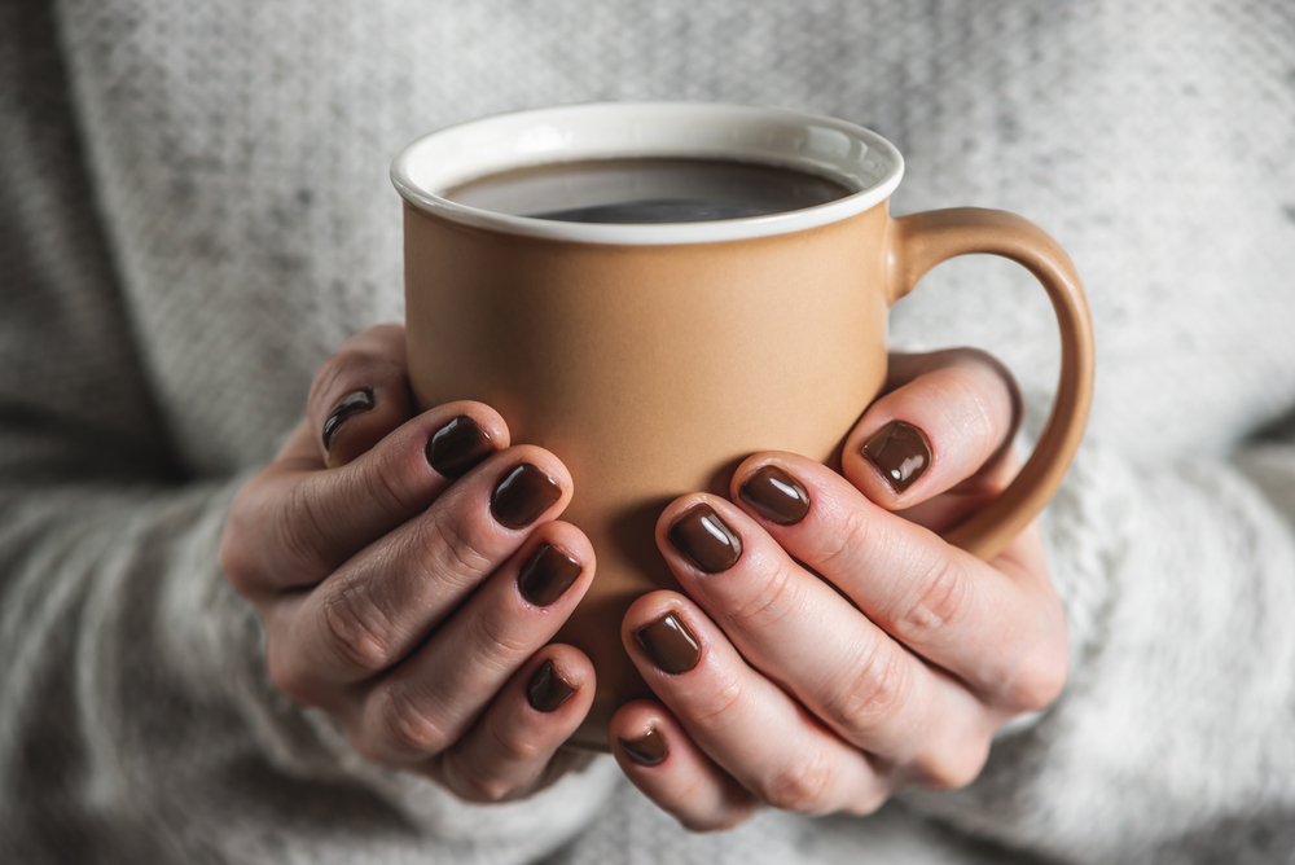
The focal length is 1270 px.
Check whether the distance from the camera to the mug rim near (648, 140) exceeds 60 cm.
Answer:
Nope.
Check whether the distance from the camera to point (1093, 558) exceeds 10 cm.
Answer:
Yep.
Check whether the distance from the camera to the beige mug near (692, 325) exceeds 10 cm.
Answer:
Yep.
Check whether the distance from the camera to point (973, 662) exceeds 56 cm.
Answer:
Nope.
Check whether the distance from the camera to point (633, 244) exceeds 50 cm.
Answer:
Nope.
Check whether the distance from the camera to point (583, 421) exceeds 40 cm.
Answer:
Nope.
